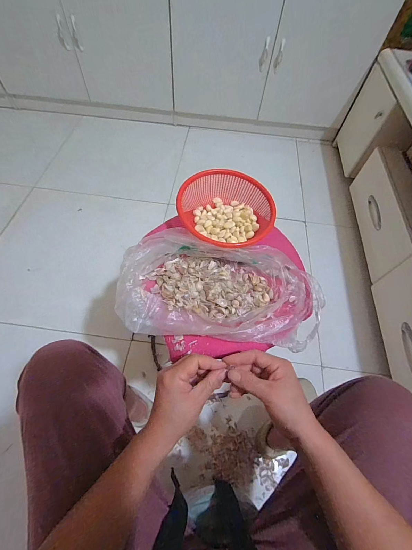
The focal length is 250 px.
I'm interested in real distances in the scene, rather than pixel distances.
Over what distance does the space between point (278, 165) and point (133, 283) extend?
119.4 centimetres

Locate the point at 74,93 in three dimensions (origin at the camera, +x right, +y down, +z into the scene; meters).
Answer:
(-0.632, -0.870, 1.197)

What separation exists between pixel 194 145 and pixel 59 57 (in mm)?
677

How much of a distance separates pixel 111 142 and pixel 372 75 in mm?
1241

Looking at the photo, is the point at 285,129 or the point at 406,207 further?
the point at 285,129

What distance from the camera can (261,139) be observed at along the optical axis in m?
1.392

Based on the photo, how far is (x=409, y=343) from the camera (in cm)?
71.8

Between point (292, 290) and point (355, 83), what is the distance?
1.318 m

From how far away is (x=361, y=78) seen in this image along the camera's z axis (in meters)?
1.146

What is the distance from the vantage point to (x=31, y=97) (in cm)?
120.8

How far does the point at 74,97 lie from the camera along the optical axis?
47.66 inches

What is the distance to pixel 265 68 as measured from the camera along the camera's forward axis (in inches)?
42.81

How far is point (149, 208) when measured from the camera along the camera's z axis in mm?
1124

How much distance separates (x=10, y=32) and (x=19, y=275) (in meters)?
1.016

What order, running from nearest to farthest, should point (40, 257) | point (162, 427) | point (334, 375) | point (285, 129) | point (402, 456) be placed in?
1. point (162, 427)
2. point (402, 456)
3. point (334, 375)
4. point (40, 257)
5. point (285, 129)

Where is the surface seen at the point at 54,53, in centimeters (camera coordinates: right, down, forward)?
(-64.9, -95.2, 106.9)

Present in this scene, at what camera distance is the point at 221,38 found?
1022mm

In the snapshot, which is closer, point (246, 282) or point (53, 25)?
point (246, 282)

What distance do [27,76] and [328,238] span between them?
1525mm

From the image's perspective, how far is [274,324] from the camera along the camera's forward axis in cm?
36.9

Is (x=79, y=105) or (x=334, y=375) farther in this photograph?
(x=79, y=105)

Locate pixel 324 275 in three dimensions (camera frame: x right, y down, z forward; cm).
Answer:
(45.1, 0.0, 96.9)

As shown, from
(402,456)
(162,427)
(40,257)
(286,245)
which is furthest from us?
(40,257)
